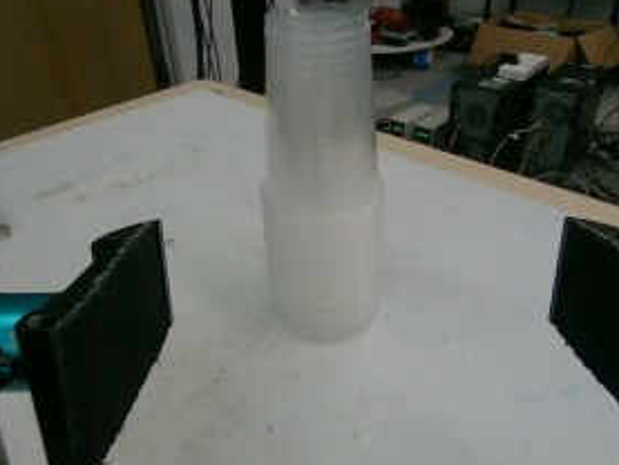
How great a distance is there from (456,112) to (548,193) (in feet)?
3.96

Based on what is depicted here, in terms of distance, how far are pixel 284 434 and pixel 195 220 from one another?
222 mm

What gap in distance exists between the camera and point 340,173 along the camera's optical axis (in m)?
0.24

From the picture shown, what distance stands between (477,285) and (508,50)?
2.38 meters

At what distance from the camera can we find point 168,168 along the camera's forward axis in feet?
1.65

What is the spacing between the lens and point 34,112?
169.5 centimetres

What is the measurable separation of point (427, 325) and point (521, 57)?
1.61 metres

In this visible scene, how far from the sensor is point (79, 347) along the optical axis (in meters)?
0.07

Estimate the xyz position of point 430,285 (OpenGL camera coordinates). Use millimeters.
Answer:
(84, -37, -341)

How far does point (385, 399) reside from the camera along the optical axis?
267 millimetres

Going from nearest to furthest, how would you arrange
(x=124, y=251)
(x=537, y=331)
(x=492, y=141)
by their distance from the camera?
(x=124, y=251)
(x=537, y=331)
(x=492, y=141)

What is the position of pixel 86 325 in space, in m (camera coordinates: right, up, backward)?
(-0.032, -0.013, -0.069)

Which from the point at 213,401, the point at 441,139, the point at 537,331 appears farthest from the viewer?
the point at 441,139

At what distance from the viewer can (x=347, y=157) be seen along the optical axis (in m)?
0.24

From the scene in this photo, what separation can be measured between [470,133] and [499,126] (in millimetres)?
92

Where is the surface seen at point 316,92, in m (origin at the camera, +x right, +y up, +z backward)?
(0.003, 0.064, -0.221)

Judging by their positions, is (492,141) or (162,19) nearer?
(492,141)

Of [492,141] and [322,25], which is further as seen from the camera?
[492,141]

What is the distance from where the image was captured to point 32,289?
0.35 meters

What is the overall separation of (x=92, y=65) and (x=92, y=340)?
198.0cm

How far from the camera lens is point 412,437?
24.7 cm

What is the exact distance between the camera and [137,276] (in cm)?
8.6

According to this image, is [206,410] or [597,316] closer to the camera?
[597,316]
